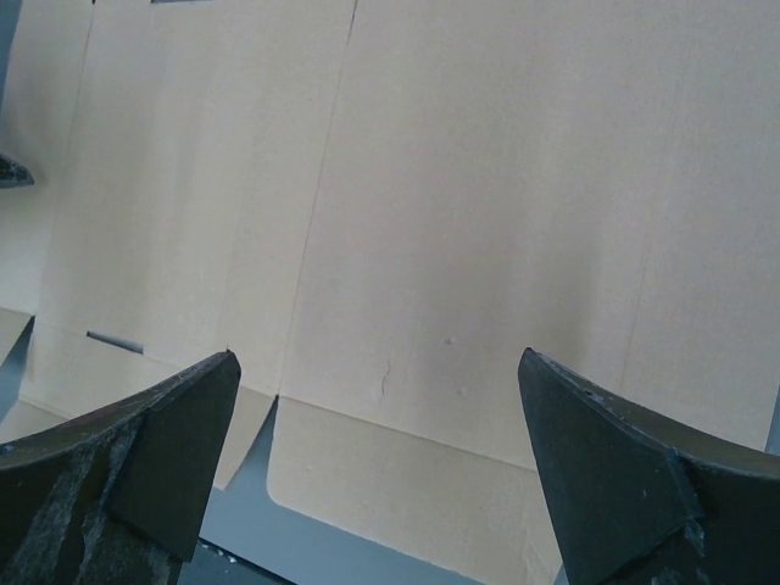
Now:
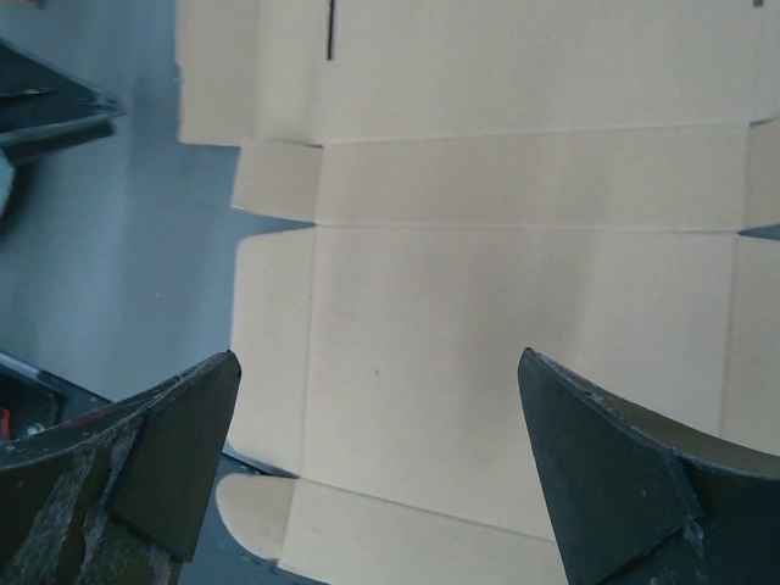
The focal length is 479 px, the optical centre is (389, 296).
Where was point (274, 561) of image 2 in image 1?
out of view
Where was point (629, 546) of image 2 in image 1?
on the gripper
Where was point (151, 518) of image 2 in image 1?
on the gripper
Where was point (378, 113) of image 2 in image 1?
[350, 139]
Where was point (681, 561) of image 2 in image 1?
on the gripper
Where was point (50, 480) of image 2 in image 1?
on the gripper
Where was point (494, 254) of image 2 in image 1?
[487, 300]
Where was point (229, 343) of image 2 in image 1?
hidden
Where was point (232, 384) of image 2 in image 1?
on the gripper
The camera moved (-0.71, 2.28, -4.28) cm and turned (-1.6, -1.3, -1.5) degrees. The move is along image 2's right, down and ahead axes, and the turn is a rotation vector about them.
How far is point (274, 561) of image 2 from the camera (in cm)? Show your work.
Match in image 1: out of view, so can't triangulate
Depth ≈ 33.7 cm
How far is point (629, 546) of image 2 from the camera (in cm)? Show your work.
Match in image 1: it moves with the camera, so can't triangulate
Depth ≈ 8.3 cm
